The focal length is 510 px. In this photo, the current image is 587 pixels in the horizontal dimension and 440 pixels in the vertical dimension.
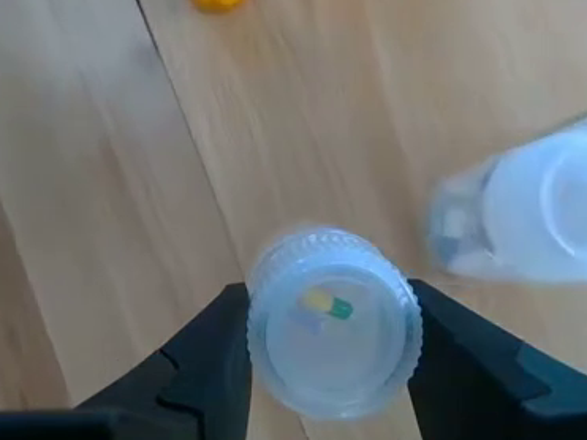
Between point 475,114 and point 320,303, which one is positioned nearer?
point 320,303

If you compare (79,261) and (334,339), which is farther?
(79,261)

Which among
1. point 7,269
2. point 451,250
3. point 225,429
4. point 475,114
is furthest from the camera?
point 7,269

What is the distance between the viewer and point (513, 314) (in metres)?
0.164

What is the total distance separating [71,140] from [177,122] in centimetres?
6.3

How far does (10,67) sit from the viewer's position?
0.298m

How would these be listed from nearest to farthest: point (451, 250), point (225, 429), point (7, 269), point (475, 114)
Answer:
point (225, 429)
point (451, 250)
point (475, 114)
point (7, 269)

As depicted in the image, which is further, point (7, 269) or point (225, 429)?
point (7, 269)

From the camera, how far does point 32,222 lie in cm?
29.1

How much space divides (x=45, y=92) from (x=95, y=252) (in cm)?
10.0

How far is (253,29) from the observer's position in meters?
0.164

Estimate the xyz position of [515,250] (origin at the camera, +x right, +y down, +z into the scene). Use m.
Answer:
(0.047, 0.006, 0.109)

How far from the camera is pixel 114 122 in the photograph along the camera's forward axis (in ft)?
0.988

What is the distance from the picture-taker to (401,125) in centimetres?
16.6

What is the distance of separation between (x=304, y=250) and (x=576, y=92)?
12.9 centimetres

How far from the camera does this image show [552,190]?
0.342 ft

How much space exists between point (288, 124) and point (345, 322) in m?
0.085

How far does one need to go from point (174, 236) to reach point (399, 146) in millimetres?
172

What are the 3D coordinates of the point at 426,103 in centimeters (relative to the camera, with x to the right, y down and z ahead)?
(4.3, -3.8, 16.7)

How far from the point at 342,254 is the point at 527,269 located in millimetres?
46

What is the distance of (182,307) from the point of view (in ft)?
0.970

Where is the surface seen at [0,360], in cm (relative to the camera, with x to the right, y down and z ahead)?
(-16.5, 7.9, 28.3)

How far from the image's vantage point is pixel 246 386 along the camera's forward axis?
0.092 metres
